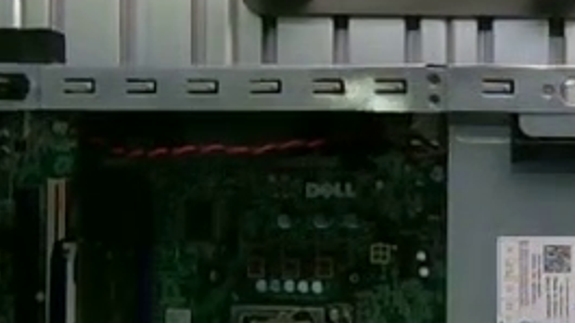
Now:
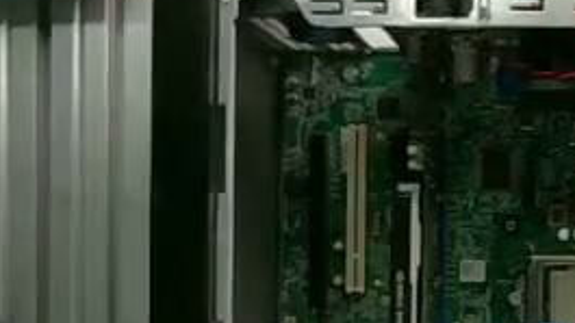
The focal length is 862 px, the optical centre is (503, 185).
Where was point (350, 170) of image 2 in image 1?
[50, 223]
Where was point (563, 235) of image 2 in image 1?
[261, 286]
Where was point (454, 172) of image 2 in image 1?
[160, 223]
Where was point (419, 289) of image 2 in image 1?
out of view
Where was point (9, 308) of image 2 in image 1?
out of view
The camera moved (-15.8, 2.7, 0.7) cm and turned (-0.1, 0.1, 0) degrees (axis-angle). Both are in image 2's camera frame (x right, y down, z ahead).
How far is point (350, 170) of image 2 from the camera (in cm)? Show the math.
Same point in image 1: (50, 223)
Lens distortion: small
Without the rotation = (50, 223) rotated by (0.1, -0.1, 0) degrees = (48, 222)
Shift in x = 48 - 350 = -302 px
Pixels from centre = 48 - 503 = -455 px
Depth = (focal length * move right - pixels from centre * move ahead) / shift = (862 * (-15.8) - (-455) * 0.7) / (-302) = (-13619.6 - (-318.5)) / (-302) = -13301.1 / (-302) = 44.0 cm
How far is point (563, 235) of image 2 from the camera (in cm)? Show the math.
Same point in image 1: (261, 286)
Lens distortion: small
Without the rotation = (261, 286) rotated by (0.1, -0.1, 0) degrees = (259, 285)
Shift in x = 259 - 563 = -304 px
Pixels from centre = 259 - 503 = -244 px
Depth = (focal length * move right - pixels from centre * move ahead) / shift = (862 * (-15.8) - (-244) * 0.7) / (-304) = (-13619.6 - (-170.8)) / (-304) = -13448.8 / (-304) = 44.2 cm
